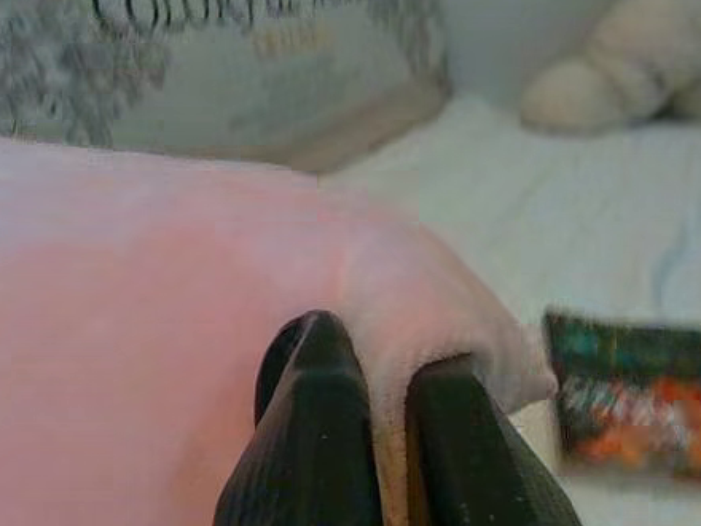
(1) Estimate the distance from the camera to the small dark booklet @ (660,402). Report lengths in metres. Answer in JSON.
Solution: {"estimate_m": 0.476}
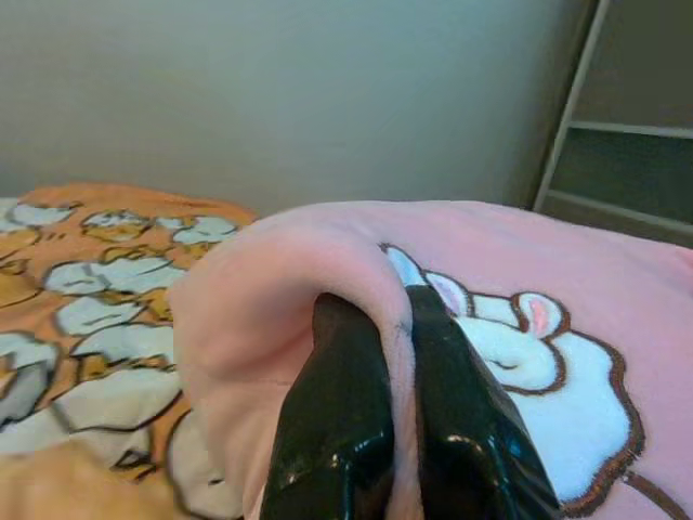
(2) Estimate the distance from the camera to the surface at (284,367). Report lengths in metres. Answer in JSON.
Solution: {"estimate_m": 0.107}
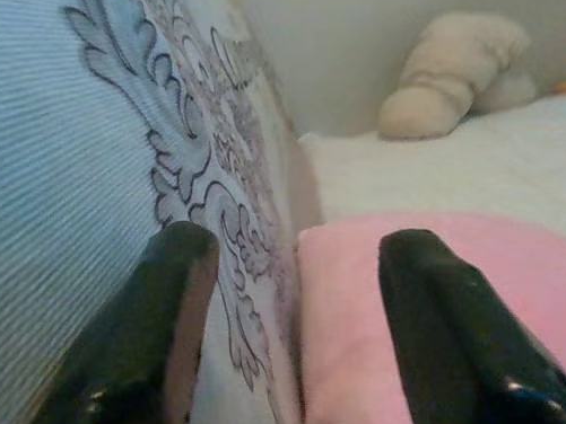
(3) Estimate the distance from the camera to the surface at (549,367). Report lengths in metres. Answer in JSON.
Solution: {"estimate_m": 0.064}
